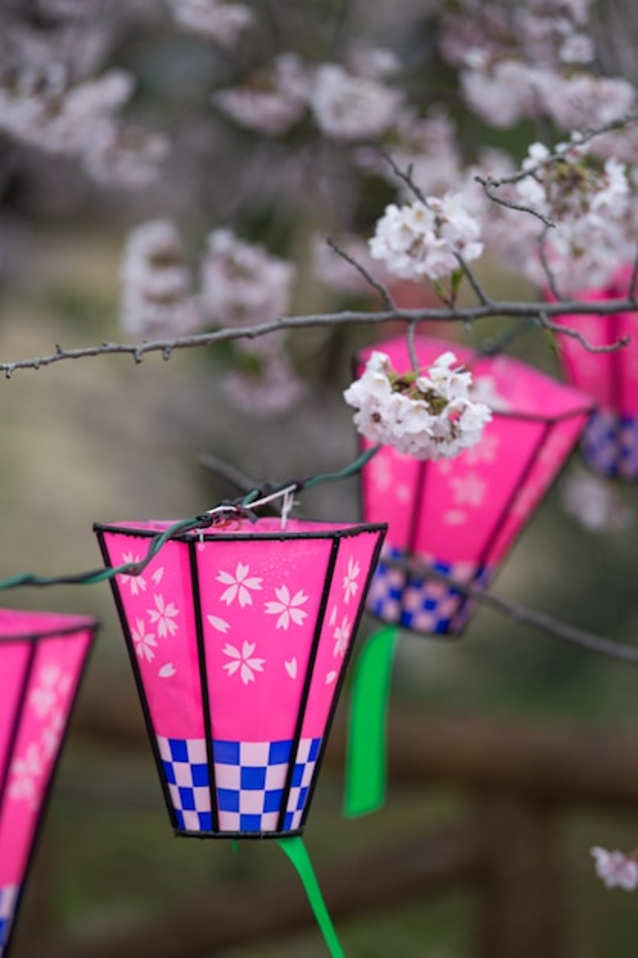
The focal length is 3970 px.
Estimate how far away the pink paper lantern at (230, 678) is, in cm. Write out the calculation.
Opposite edges: (244, 518), (242, 838)
True size ≈ 27.8 cm
Size in pixels = √((244 − 242)² + (838 − 518)²) = 320 px
Distance = focal length × true size ÷ size in pixels = 3970 × 27.8 ÷ 320 = 344.9 cm
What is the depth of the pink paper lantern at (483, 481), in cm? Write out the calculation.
Opposite edges: (511, 358), (401, 627)
True size ≈ 29.1 cm
Size in pixels = √((511 − 401)² + (627 − 358)²) = 291 px
Distance = focal length × true size ÷ size in pixels = 3970 × 29.1 ÷ 291 = 397.0 cm
